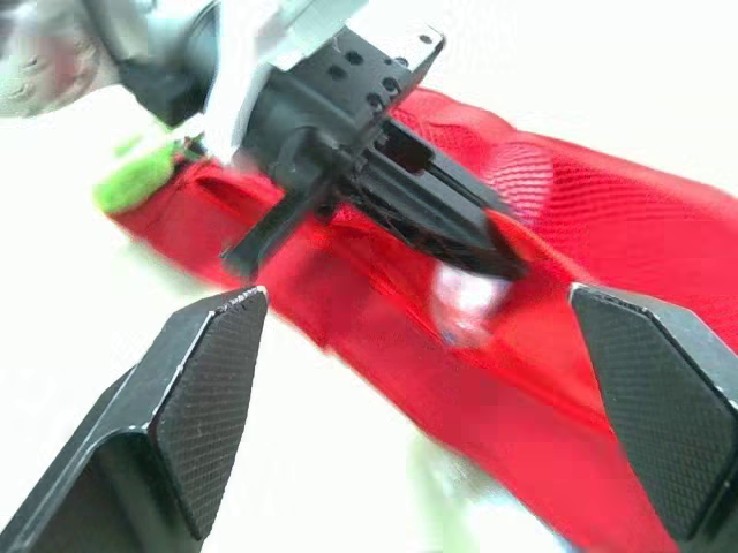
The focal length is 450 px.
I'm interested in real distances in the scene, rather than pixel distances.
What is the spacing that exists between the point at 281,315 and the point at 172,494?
5.74 inches

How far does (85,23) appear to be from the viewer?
15.7 centimetres

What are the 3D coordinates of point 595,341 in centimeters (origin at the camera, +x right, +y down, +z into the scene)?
(4.6, 1.3, 9.2)

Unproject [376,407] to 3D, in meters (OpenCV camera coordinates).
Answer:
(0.002, 0.051, 0.177)

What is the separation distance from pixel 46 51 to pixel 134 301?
0.12 metres

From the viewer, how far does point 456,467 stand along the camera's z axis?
0.16 m

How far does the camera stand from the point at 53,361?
0.21 meters

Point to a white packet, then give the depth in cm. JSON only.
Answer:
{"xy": [467, 304], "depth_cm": 18.3}

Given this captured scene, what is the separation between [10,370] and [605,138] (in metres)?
0.33

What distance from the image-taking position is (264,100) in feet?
0.49

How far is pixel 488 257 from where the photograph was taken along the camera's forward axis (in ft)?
0.56

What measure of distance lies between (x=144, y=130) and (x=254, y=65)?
0.16 meters

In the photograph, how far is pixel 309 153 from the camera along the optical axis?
152 mm

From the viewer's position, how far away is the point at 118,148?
0.26 meters

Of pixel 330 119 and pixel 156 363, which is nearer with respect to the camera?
pixel 156 363

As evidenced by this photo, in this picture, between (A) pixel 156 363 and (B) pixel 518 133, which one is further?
(B) pixel 518 133

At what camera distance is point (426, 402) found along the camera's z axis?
0.571ft

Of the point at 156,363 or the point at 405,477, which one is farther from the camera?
the point at 405,477
